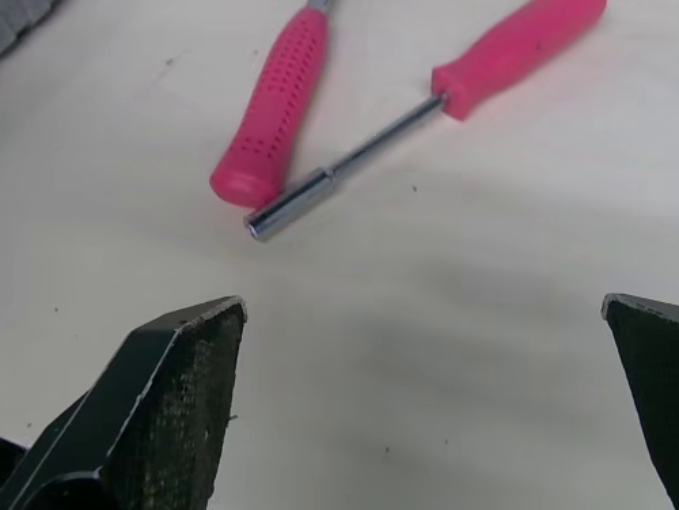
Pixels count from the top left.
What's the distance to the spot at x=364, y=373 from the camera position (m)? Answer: 0.14 metres
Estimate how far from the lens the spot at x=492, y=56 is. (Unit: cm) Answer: 19 centimetres
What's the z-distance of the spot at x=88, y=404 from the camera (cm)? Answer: 6 centimetres
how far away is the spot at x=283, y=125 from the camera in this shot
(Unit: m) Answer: 0.19 metres
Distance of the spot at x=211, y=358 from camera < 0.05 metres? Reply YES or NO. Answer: NO
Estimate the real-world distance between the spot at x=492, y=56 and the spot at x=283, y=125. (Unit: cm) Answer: 8 centimetres
